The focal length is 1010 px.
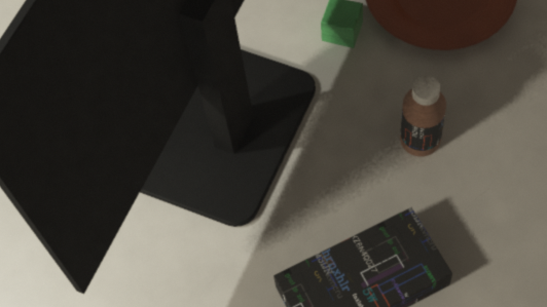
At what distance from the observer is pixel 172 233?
45.45 inches

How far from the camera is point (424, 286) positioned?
106.1 centimetres

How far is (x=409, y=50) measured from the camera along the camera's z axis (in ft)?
4.08

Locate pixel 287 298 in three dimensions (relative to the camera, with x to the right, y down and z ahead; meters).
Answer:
(0.015, 0.154, 1.067)

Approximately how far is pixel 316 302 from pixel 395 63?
33.8 centimetres

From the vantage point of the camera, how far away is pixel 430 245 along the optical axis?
1082 mm

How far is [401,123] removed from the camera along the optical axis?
1.15 metres

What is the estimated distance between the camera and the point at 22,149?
76.4cm

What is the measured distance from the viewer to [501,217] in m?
1.13

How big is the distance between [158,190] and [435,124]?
12.83 inches

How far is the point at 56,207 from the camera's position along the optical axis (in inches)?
33.52

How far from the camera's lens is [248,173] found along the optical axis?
46.13 inches

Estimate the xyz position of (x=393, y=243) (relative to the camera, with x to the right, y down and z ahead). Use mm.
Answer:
(130, 98, 1087)

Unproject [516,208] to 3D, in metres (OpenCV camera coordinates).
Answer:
(0.277, 0.063, 1.136)
